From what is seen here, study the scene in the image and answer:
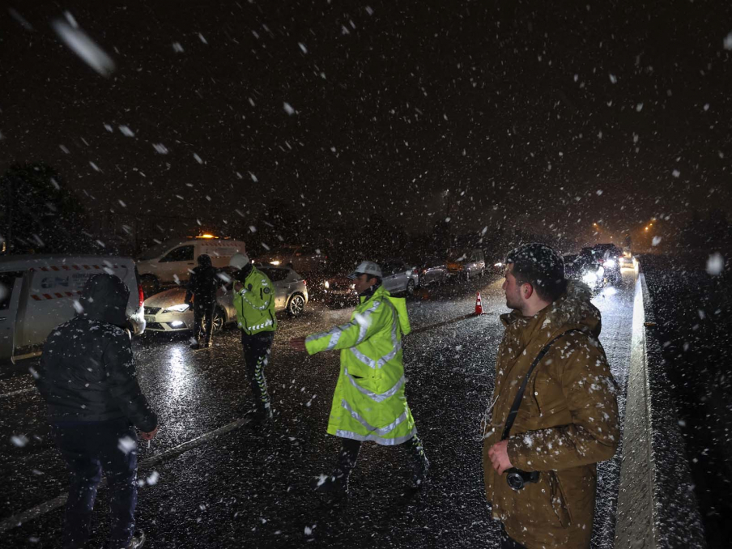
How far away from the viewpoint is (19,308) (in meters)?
7.31

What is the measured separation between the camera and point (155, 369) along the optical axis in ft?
24.8

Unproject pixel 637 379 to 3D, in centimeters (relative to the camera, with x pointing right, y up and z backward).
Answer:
(349, -135, -585)

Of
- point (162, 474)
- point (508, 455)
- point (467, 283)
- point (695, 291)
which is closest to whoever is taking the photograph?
point (508, 455)

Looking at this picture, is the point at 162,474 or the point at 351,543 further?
the point at 162,474

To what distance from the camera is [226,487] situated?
3735 millimetres

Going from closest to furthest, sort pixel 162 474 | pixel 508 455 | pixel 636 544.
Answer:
pixel 508 455
pixel 636 544
pixel 162 474

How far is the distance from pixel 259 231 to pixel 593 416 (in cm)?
4040

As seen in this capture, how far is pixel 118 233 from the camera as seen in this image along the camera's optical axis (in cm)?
3134

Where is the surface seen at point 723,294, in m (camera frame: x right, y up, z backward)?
(14.41, -0.80, -18.34)

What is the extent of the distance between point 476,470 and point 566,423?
2.57m

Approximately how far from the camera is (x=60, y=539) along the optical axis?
10.3ft

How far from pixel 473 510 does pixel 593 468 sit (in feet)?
6.13

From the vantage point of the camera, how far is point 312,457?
14.1 ft

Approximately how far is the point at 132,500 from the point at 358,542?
1436 millimetres

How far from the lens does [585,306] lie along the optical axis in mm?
1744

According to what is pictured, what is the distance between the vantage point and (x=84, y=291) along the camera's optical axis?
8.70ft

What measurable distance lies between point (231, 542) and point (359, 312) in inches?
68.7

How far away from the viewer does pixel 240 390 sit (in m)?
6.38

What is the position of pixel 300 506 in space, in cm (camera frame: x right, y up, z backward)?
(-50, -175, -346)

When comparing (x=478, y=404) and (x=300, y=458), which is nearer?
(x=300, y=458)

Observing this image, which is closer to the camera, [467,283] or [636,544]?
[636,544]

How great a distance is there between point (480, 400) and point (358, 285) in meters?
3.16
